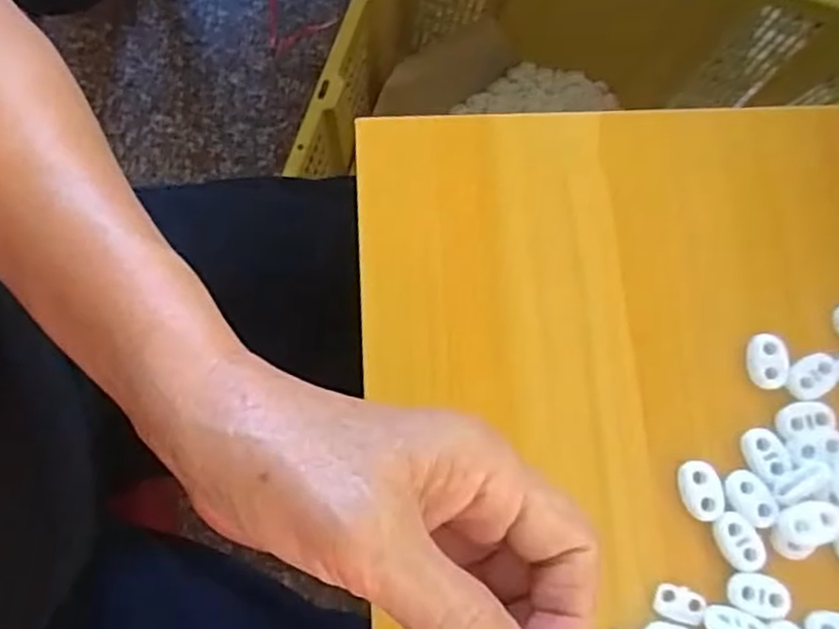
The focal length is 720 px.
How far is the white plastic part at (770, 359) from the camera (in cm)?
29.8
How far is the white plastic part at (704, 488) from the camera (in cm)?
28.7
